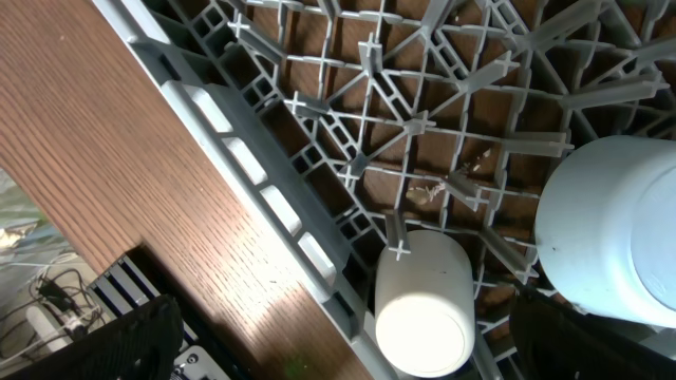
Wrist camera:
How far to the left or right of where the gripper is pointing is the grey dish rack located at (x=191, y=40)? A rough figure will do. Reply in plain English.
Measured sideways from the fingers, the position of the grey dish rack located at (x=191, y=40) is 5 in to the left.
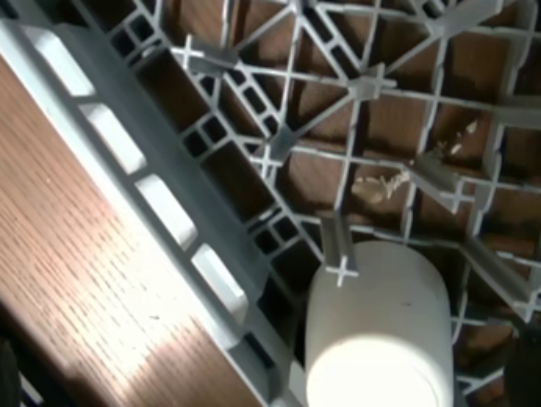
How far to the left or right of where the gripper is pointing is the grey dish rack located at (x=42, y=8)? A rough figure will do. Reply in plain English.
Measured sideways from the fingers, the position of the grey dish rack located at (x=42, y=8) is 4 in to the left.
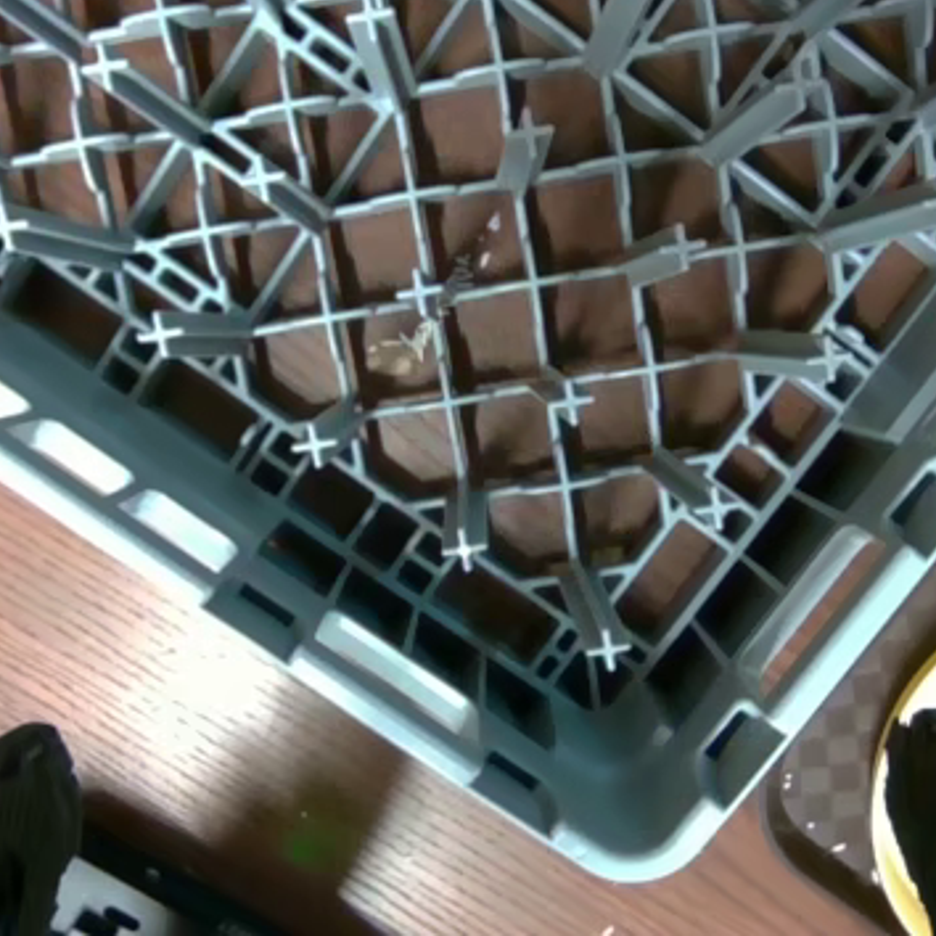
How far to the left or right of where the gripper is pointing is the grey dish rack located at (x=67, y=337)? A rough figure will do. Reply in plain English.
Measured sideways from the fingers, the position of the grey dish rack located at (x=67, y=337) is 6 in to the left.
